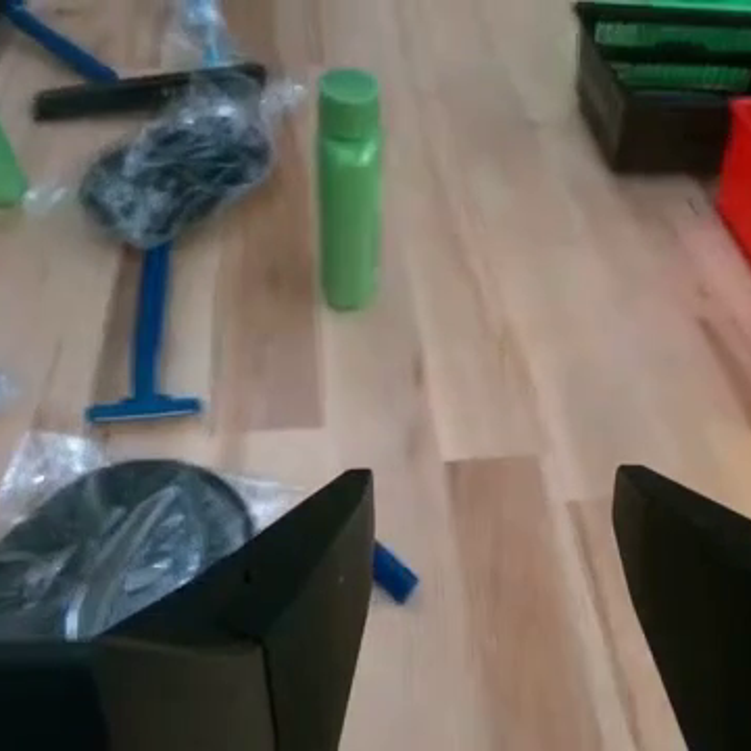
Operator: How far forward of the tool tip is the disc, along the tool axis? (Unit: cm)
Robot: 7.6
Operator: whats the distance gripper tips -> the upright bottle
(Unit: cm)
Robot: 17.5
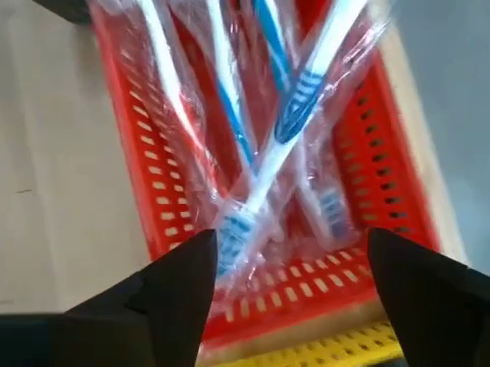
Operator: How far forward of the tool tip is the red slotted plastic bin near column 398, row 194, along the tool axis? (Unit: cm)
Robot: 3.9
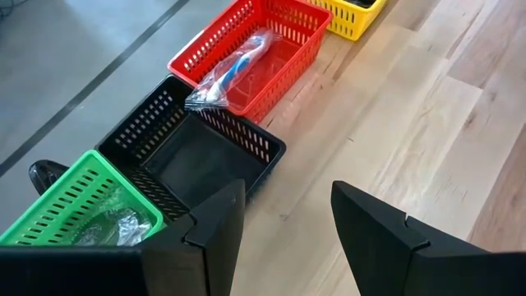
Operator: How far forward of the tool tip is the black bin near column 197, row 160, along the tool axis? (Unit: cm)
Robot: 17.6
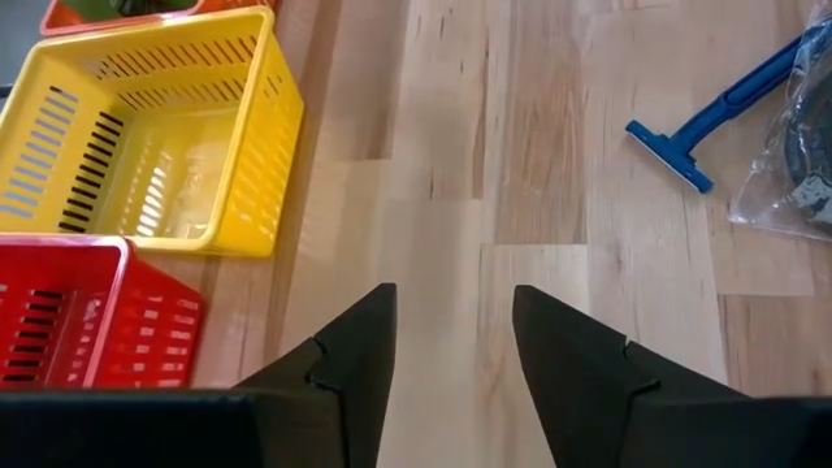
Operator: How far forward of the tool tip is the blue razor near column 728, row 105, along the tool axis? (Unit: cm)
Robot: 7.2
